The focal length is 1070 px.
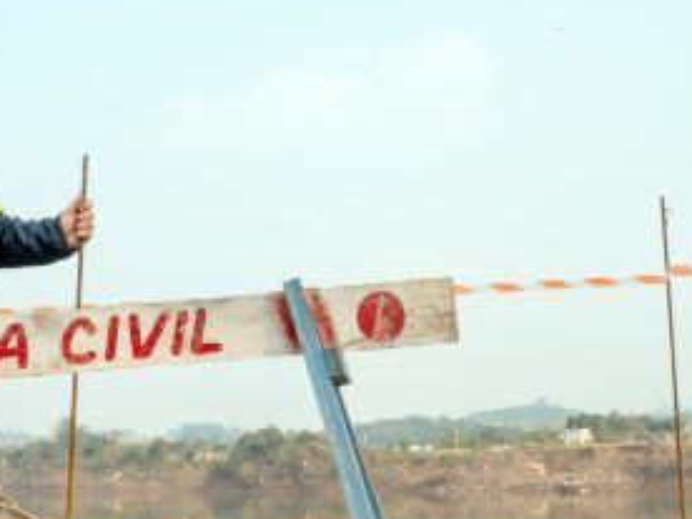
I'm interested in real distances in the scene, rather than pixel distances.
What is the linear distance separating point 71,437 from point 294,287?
9.12 feet

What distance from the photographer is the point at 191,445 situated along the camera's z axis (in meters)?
70.1

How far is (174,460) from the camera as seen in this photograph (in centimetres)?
6560

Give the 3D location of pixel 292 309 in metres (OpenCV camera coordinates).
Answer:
(-0.10, 0.09, 2.00)

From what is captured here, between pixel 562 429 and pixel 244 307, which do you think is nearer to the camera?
pixel 244 307

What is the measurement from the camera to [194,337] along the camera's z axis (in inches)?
79.9

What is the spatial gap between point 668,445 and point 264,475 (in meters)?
21.8

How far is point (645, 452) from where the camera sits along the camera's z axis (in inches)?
2300

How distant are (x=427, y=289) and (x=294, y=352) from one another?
0.92 feet

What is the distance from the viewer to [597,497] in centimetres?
5161

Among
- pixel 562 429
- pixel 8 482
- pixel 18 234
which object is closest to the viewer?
pixel 18 234

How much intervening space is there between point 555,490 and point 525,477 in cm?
242

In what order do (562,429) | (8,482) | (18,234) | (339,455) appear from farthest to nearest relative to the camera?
(562,429) → (8,482) → (18,234) → (339,455)

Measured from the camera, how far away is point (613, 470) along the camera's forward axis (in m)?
57.3

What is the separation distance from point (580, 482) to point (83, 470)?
29125mm

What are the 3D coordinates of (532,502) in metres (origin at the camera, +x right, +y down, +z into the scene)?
(8.56, 11.21, 49.59)

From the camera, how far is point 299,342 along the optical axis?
2020 mm

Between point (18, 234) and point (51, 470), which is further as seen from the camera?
point (51, 470)

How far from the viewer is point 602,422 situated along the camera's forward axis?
72052 mm

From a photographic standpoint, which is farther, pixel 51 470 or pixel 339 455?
pixel 51 470

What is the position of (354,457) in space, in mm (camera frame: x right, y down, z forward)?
(15, 349, 1878)

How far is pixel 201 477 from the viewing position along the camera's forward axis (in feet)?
205

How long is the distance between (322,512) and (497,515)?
7.14 m
